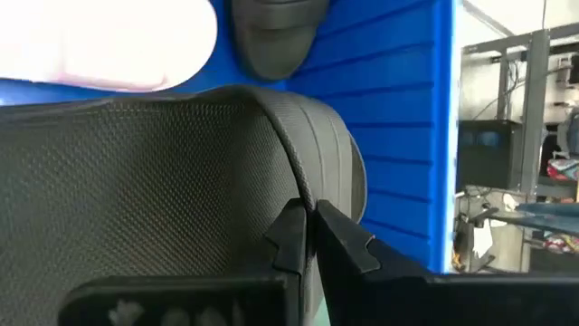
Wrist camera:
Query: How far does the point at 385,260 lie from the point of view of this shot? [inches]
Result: Looks like 2.5in.
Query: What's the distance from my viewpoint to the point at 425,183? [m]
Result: The camera is 0.246m from the point at 425,183.
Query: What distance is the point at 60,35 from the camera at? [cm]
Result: Roughly 20.5cm.
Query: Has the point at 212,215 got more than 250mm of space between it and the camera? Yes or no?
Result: no
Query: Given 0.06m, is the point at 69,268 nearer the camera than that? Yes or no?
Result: no
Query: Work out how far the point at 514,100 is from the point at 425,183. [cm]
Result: 289.3cm
